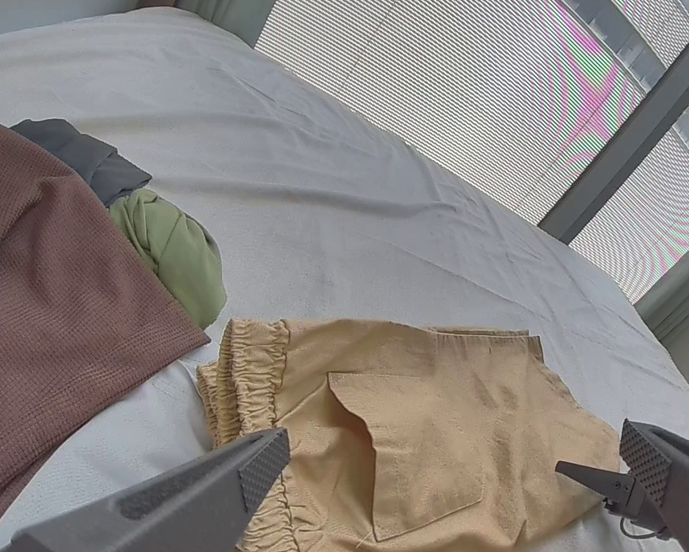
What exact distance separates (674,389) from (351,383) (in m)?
1.055

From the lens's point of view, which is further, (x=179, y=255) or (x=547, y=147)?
(x=547, y=147)

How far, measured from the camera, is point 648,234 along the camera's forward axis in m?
1.227

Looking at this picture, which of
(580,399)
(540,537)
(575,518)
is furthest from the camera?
(580,399)

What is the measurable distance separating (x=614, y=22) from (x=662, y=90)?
13.84 inches

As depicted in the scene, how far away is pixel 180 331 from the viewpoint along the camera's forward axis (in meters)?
0.236

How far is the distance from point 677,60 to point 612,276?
1.028m

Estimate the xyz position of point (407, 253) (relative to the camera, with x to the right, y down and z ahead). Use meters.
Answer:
(0.093, -0.033, 0.531)

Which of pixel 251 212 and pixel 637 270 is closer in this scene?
pixel 251 212

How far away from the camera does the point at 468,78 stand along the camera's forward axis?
1047mm

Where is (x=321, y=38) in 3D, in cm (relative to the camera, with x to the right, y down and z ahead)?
(-10.9, -74.3, 102.0)

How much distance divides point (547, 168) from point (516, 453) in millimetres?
1280

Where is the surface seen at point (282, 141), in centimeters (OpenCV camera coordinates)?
(-11.0, -22.3, 59.2)

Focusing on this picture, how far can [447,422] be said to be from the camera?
287mm

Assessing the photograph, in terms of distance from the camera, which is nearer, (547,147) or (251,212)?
(251,212)

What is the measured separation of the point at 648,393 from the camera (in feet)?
1.952

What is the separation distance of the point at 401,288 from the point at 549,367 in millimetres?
278

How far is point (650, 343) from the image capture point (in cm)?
91.7

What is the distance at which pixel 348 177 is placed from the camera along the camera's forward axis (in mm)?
632

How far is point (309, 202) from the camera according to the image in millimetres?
495

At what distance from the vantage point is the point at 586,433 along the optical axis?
1.179 feet

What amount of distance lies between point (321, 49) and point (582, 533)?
51.21 inches

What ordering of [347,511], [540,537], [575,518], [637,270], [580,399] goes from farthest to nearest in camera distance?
[637,270] → [580,399] → [575,518] → [540,537] → [347,511]
